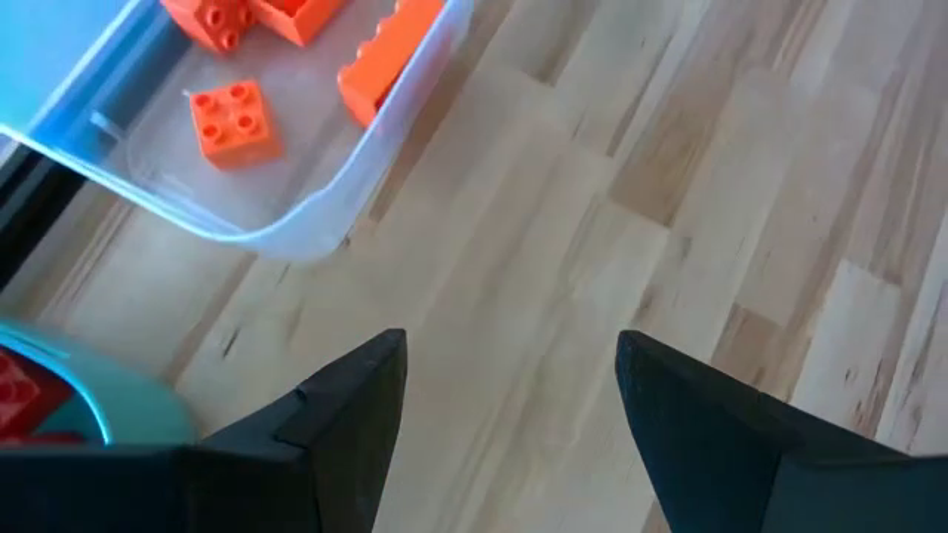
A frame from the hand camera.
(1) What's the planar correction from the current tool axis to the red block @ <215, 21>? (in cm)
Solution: left by 14 cm / up by 9 cm
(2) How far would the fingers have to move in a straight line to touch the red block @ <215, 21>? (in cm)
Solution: roughly 24 cm
